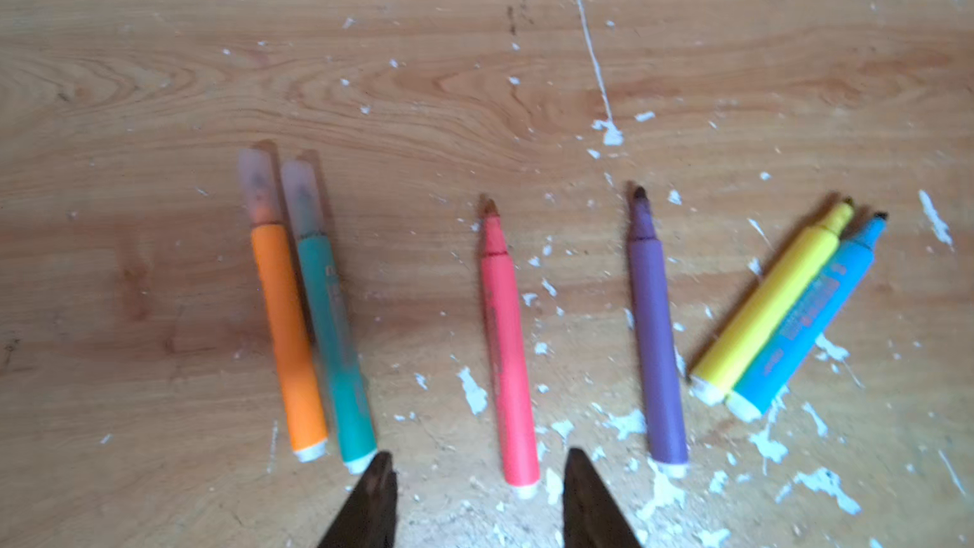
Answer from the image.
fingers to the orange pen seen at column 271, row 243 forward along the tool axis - 0.112 m.
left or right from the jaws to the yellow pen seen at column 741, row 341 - Right.
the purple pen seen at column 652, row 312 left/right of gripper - Right.
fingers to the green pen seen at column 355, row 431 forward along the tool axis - 0.067 m.
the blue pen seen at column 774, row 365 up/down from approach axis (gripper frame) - 0.051 m down.
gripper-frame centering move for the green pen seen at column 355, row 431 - 0.047 m left, then 0.067 m down.
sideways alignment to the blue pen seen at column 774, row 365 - 0.140 m right.
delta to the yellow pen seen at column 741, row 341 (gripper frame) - 0.127 m right, then 0.044 m down, then 0.092 m forward.
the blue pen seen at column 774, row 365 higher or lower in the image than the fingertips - Higher.
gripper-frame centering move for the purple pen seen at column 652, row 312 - 0.086 m right, then 0.033 m down.
